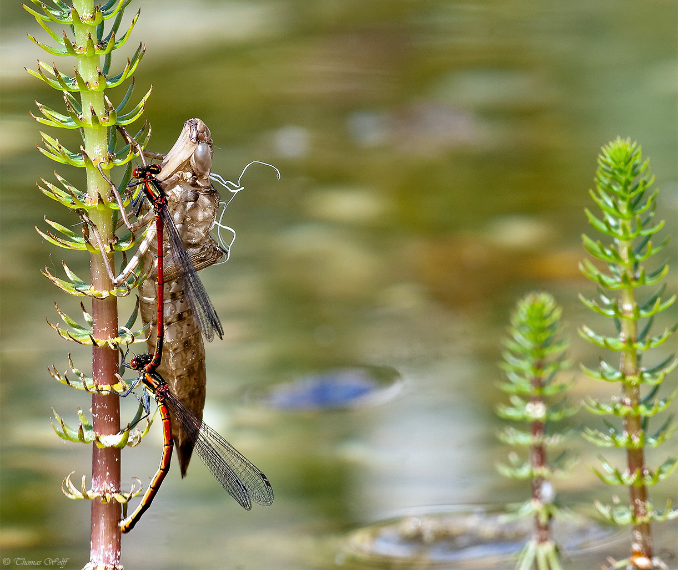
The camera's distance to the red damselfly at pixel <202, 441> comes out to 5 inches.
The camera's distance to the blurred plant in background at pixel <537, 417> comes out to 5 inches.
